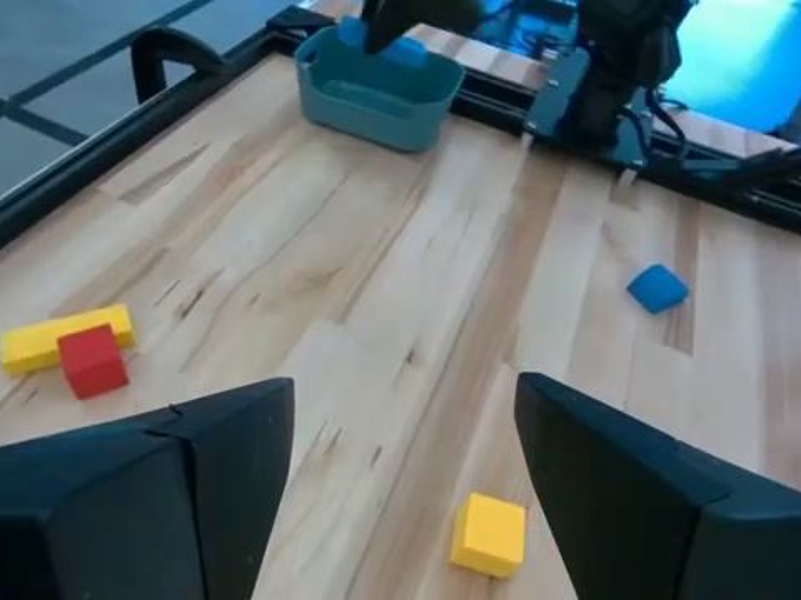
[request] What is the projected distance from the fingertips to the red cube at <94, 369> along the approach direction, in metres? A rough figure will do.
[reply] 0.18
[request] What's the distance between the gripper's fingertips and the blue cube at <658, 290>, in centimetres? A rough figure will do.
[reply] 39
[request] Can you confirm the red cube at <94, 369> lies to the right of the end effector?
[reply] no
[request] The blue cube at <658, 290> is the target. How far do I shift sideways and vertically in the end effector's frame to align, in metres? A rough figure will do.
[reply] 0.23 to the right / 0.08 down
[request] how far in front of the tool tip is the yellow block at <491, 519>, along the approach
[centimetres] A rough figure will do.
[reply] 13
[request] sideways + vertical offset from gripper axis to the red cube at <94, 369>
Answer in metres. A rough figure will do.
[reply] 0.16 to the left / 0.09 down
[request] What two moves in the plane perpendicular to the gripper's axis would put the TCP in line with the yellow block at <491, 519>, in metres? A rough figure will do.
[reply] 0.06 to the right / 0.14 down
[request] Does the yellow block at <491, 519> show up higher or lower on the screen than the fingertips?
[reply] lower
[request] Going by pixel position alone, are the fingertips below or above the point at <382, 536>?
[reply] above
